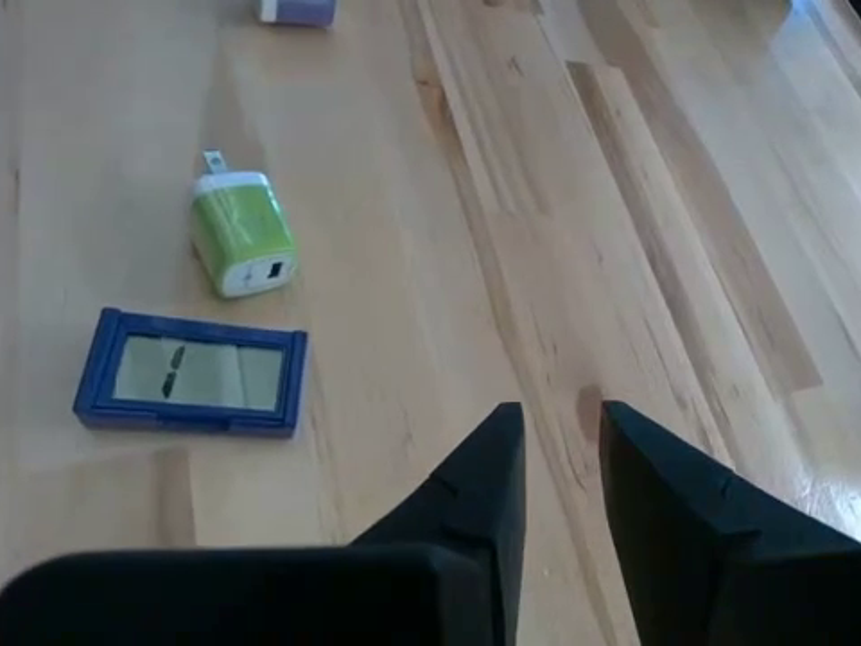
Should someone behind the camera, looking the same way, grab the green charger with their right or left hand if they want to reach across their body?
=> right
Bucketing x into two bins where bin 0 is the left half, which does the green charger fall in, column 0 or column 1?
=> column 0
